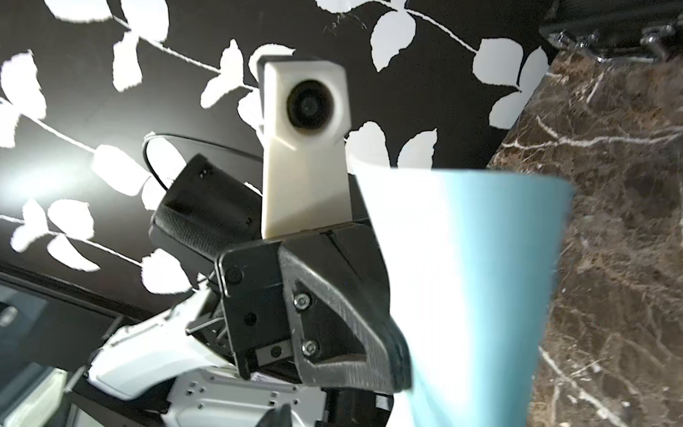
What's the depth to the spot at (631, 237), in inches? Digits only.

11.3

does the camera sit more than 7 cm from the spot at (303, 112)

yes

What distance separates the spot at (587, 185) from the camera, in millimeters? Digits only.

358

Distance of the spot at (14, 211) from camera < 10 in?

no

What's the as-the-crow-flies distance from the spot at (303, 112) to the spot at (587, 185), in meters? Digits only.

0.369

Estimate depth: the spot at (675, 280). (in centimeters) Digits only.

24.2

